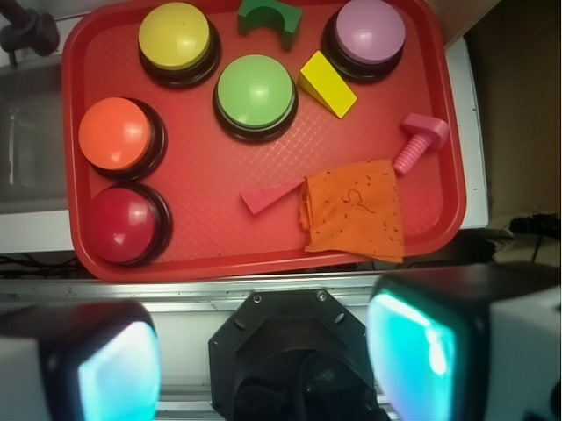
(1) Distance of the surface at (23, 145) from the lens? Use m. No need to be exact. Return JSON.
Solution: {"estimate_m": 0.30}
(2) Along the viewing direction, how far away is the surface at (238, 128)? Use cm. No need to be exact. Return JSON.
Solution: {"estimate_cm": 29}
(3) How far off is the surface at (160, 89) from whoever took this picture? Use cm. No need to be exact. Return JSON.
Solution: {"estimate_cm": 31}
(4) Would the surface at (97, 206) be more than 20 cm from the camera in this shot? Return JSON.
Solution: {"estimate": true}
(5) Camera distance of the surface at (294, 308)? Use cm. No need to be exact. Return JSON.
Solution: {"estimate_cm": 27}
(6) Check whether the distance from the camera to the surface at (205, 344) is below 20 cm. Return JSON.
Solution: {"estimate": false}
